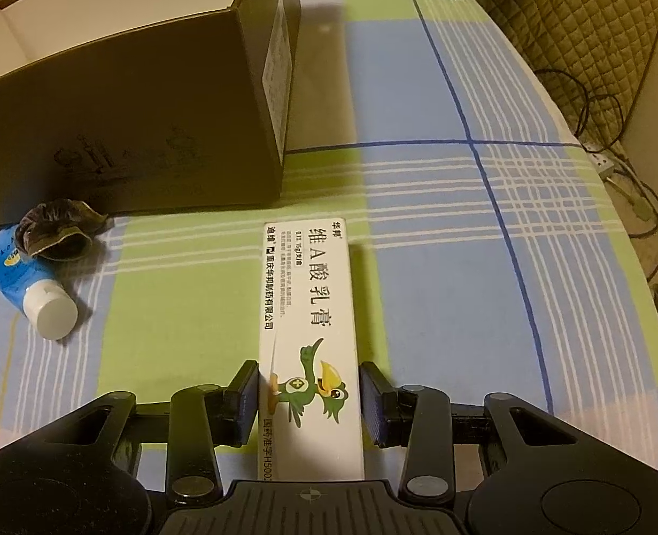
What distance is the spot at pixel (480, 40) from the camera at?
30.6 cm
What distance is the long white carton seen at (307, 311) from the camera at?
14.6 cm
What distance is the spot at pixel (261, 26) from the camera at?
16.1 cm
